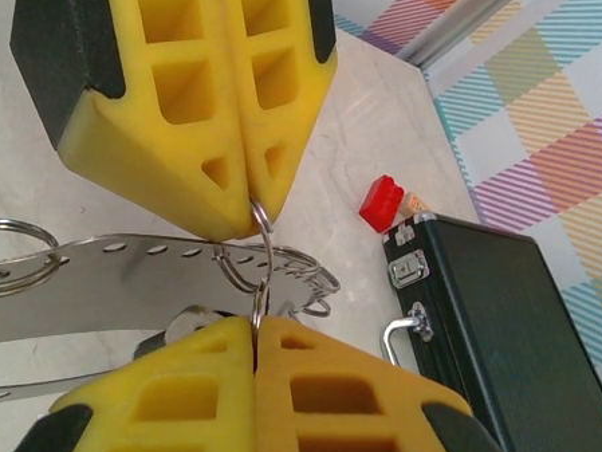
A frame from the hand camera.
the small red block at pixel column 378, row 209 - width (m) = 0.04
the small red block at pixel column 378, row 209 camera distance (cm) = 55
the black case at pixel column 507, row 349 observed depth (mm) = 462
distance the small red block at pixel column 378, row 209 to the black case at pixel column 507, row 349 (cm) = 17
